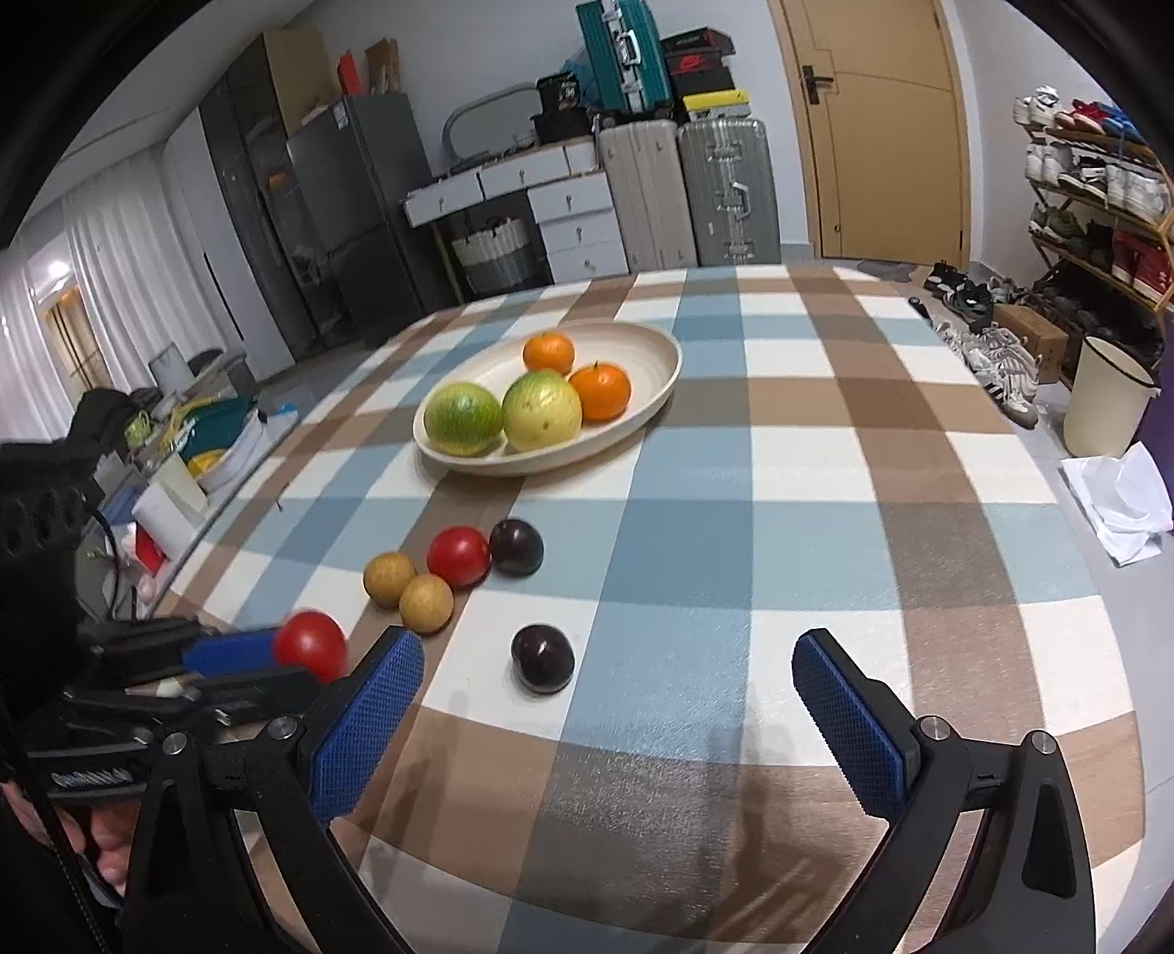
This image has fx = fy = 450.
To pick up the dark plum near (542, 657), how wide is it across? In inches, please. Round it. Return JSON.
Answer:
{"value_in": 1}
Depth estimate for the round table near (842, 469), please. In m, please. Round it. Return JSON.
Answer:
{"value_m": 0.22}
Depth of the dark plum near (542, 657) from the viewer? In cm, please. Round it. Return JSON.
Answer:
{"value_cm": 16}
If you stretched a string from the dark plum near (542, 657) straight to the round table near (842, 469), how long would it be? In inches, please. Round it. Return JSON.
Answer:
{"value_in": 7}
